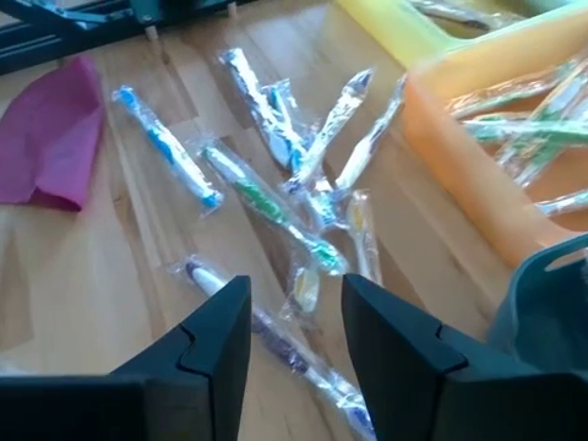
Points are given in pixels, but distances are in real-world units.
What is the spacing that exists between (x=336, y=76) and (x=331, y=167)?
13.1 cm

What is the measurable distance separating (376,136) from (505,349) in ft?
0.66

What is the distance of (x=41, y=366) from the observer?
0.857ft

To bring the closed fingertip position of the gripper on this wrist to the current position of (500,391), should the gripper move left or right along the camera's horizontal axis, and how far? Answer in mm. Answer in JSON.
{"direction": "right", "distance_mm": 21}

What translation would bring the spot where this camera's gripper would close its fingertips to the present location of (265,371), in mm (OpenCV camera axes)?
(-22, 82, 152)

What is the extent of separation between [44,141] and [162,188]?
13.2 centimetres

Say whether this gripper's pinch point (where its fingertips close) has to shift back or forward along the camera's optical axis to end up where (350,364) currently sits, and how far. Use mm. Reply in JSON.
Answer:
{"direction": "forward", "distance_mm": 154}

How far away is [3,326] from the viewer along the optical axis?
0.908 ft

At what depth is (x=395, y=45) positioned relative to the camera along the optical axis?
433 millimetres

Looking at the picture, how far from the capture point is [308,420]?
0.24 meters

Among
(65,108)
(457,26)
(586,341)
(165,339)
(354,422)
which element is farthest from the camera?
(457,26)

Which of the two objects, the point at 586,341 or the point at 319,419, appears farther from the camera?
the point at 586,341

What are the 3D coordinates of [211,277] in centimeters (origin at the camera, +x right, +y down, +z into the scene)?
(-6.2, 4.2, 29.3)

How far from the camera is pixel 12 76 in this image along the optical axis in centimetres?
44.1

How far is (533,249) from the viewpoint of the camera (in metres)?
0.27

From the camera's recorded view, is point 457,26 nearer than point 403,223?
No

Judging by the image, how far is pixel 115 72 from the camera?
1.447ft

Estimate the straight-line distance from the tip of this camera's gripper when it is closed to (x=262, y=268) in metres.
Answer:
0.20

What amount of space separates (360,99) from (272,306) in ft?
0.74

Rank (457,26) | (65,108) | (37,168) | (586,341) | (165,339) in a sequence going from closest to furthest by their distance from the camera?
(165,339) < (586,341) < (37,168) < (65,108) < (457,26)

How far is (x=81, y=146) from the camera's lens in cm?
36.0

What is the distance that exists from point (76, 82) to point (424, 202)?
0.37 m

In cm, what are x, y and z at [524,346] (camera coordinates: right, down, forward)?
(15.0, 8.2, 26.8)

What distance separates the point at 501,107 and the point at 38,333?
17.26 inches

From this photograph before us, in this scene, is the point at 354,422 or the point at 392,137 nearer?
the point at 354,422

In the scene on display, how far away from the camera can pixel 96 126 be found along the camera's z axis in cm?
37.8

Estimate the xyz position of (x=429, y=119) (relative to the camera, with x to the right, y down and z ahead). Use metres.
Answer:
(0.107, -0.080, 0.323)
